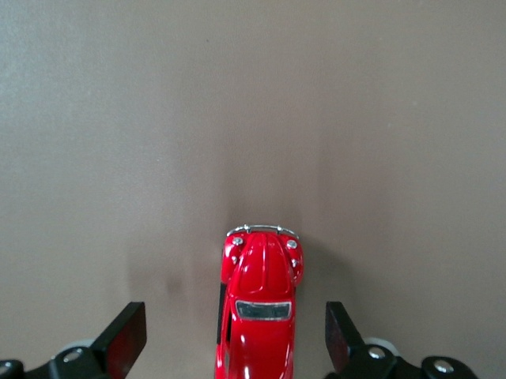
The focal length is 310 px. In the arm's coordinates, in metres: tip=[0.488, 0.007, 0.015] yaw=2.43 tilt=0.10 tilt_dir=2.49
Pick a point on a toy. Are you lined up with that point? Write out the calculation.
Toy: pixel (262, 264)
Going straight down, the gripper lands at: (236, 306)
Gap right in the picture ≈ 0.016 m
Gap up in the picture ≈ 0.021 m
Picture right, in the arm's axes = (cos(yaw), sin(yaw)) = (cos(2.43), sin(2.43)) = (-0.757, 0.653)
Picture up, in the arm's axes = (-sin(yaw), cos(yaw)) = (-0.653, -0.757)
Move = gap right · picture right + gap up · picture up = 0.016 · (-0.757, 0.653) + 0.021 · (-0.653, -0.757) = (-0.026, -0.005) m
New position = tip + move = (0.488, 0.007) + (-0.026, -0.005) = (0.462, 0.002) m
Distance to move = √((-0.026)² + (-0.005)²) = 0.026 m
Lined up (within 0.02 m)? 0.026 ≥ 0.02, so no
